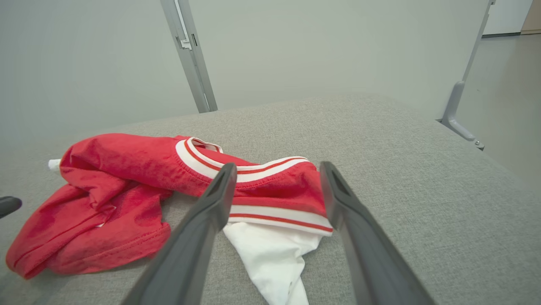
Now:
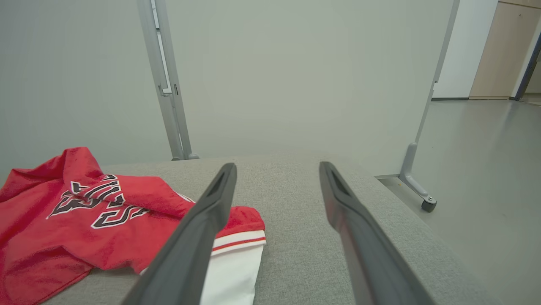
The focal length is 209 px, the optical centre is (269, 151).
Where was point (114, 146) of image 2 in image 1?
[143, 108]
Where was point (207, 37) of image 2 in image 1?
out of view
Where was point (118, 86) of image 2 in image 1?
[136, 42]
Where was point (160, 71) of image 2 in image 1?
[176, 20]
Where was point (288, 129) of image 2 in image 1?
[317, 75]
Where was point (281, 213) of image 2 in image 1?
[325, 150]
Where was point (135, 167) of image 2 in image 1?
[166, 120]
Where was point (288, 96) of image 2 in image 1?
[317, 35]
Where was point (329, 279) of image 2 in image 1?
[391, 209]
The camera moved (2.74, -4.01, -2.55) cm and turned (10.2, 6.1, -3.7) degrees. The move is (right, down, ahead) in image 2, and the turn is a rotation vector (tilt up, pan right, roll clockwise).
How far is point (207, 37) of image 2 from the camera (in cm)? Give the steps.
In image 1: out of view, so can't triangulate
Depth by eye ~ 66.5 cm
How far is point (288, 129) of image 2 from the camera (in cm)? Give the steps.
In image 1: (317, 75)
Lens distortion: small
With the camera's turn undone = (317, 75) rotated by (-10.2, -6.1, 3.7) degrees = (296, 118)
Disparity in y = 118 - 129 = -11 px
Pixels from centre = 118 - 151 = -33 px
Depth = (focal length * move down - pixels from centre * move ahead) / disparity = (209 * (-4.01) - (-33) * (-2.55)) / (-11) = (-838.09 - 84.15) / (-11) = -922.24 / (-11) = 83.8 cm
